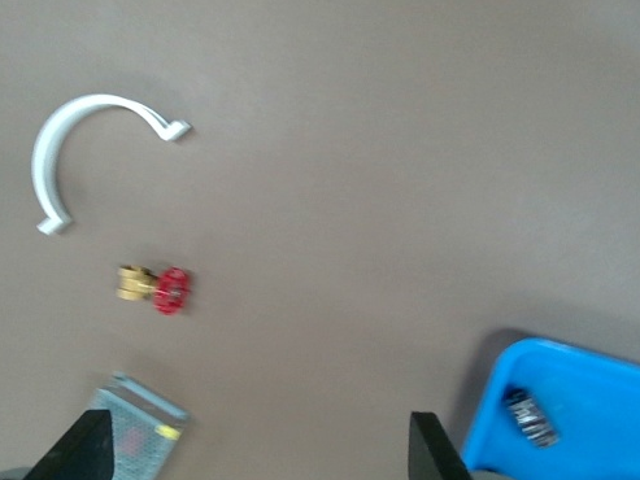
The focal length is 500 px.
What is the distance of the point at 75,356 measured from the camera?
0.578m

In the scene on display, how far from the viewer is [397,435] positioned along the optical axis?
578 millimetres

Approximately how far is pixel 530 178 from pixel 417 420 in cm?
45.7

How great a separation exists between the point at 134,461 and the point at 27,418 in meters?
0.153

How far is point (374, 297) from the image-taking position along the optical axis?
559 mm

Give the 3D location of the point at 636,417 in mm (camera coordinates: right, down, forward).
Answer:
(347, 195, 564)

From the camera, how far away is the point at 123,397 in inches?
21.78

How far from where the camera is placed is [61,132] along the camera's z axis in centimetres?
54.0

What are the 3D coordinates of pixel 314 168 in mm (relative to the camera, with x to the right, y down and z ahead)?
(-6, -77, 543)

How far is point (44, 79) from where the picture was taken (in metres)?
0.539

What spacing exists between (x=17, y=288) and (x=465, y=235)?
516mm

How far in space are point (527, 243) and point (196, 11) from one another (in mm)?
428

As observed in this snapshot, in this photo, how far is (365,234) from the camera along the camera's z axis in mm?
550

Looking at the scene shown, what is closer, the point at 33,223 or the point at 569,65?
the point at 569,65

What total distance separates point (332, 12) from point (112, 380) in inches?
18.78

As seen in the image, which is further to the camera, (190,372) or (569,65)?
(190,372)

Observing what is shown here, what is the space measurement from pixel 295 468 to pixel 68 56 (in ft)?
1.752

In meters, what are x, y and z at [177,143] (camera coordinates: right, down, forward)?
(-0.156, -0.106, 0.544)

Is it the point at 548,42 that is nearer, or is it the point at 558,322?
the point at 548,42

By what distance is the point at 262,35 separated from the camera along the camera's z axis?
52.7 centimetres

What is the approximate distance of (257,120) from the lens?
1.767 feet
